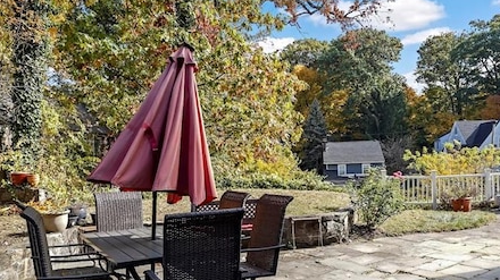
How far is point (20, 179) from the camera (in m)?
6.047
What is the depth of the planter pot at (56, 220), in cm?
479.9
